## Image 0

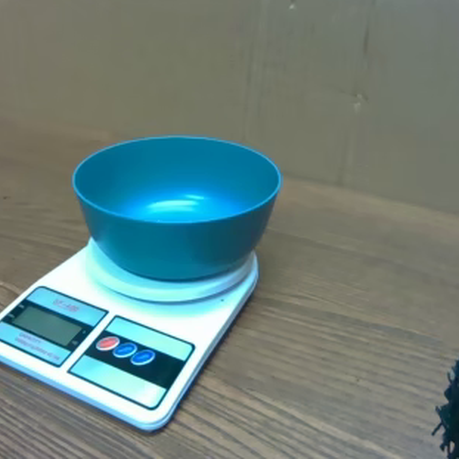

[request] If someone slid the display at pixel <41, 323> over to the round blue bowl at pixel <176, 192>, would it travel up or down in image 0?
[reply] up
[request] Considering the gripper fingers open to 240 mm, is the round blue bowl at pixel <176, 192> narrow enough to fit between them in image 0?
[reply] Yes
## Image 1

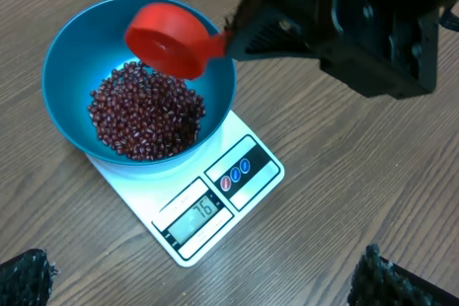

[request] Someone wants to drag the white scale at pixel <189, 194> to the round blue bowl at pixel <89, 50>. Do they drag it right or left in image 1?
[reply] left
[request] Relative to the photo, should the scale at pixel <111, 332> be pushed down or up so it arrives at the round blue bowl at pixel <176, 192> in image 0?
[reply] up
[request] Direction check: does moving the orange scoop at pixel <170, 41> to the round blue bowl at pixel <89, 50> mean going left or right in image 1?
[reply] left
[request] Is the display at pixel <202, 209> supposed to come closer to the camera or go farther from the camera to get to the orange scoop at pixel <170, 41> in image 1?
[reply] closer
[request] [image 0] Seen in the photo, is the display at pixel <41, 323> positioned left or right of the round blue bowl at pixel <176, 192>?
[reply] left
